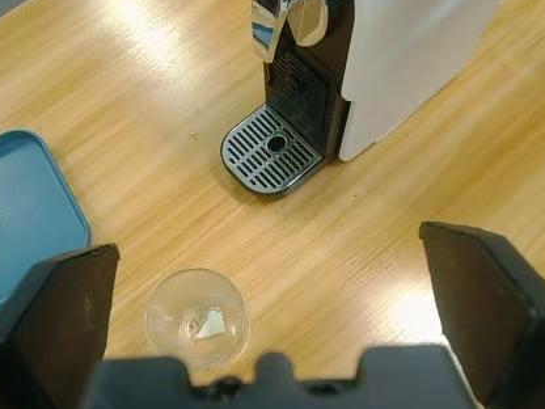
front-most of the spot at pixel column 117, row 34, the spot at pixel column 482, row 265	The spot at pixel column 482, row 265.
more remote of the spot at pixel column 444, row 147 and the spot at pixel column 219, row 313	The spot at pixel column 444, row 147.
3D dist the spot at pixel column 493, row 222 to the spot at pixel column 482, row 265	33 cm.
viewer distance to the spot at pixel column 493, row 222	38 cm.
